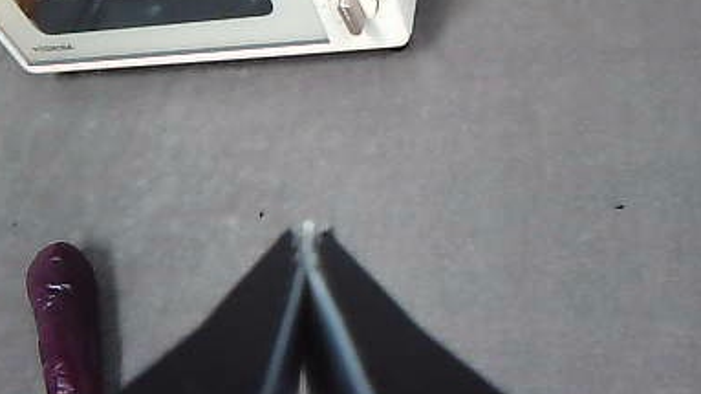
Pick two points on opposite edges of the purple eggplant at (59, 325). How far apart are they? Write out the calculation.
Actual span ≈ 4.0 cm
Opposite edges: (37, 330), (98, 319)
Span in the image = √((98 − 37)² + (330 − 319)²) = 62 px
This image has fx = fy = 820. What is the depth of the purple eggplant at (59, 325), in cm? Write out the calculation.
Distance = focal length × actual span / span in the image = 820 × 4.0 / 62 = 52.9 cm
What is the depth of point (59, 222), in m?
0.659
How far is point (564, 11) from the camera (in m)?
0.647
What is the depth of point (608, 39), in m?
0.616
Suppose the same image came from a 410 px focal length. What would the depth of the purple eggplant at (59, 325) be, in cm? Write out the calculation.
Distance = focal length × actual span / span in the image = 410 × 4.0 / 62 = 26.5 cm
